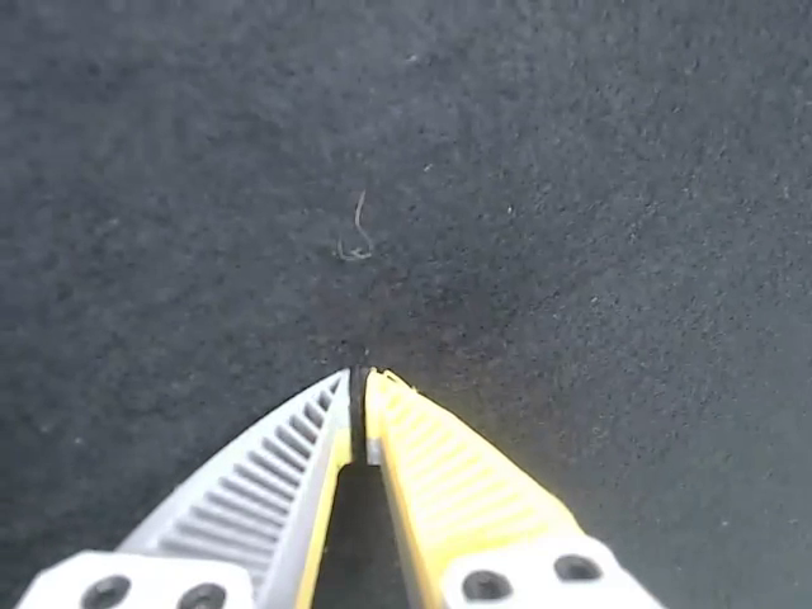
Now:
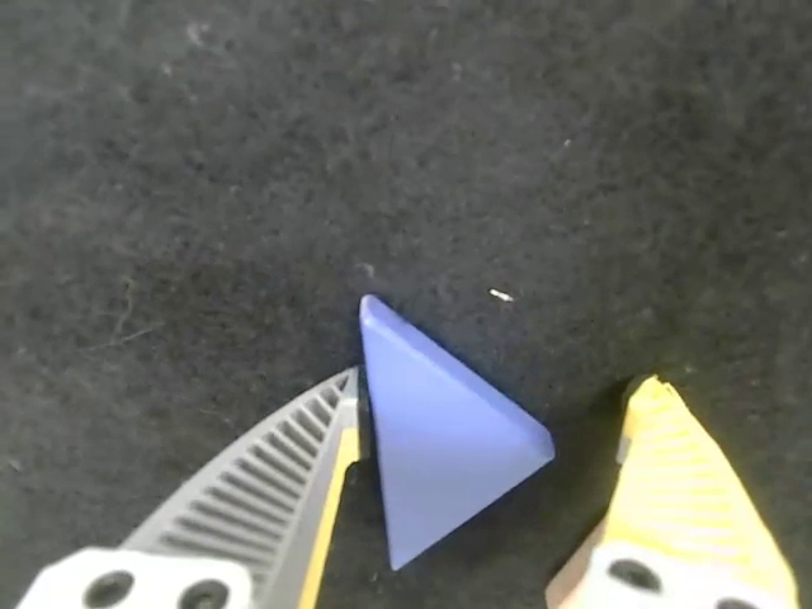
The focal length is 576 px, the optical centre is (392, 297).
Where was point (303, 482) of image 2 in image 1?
moved
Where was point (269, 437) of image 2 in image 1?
moved
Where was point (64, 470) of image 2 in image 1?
out of view
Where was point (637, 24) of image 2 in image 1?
out of view
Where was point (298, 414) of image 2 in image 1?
moved
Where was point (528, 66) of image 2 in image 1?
out of view
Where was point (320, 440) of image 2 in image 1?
moved
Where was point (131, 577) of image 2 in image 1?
on the gripper
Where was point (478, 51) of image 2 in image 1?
out of view
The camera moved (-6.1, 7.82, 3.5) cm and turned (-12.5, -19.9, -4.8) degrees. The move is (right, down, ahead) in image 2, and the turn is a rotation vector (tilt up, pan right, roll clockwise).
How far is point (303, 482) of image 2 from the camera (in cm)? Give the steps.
Match in image 1: it moved, so can't triangulate
Estimated depth ≈ 9.3 cm
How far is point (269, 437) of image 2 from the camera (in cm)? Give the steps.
Match in image 1: it moved, so can't triangulate
Estimated depth ≈ 10.0 cm
